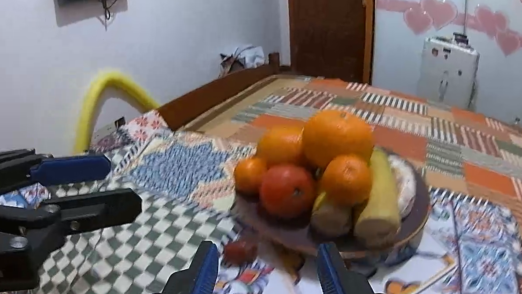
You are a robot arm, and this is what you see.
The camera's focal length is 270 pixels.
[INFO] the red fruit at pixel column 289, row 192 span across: 5 centimetres.
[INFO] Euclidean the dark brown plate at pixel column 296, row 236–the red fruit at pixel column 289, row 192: 4 centimetres.
